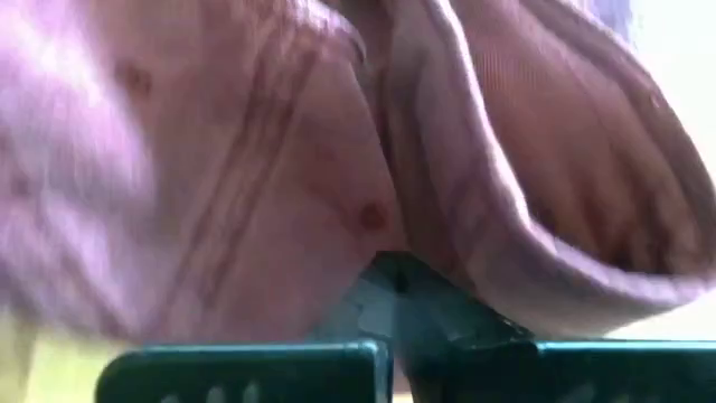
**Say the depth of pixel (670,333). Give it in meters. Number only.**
0.145

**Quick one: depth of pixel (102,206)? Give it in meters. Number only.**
0.102

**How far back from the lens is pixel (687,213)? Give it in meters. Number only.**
0.102

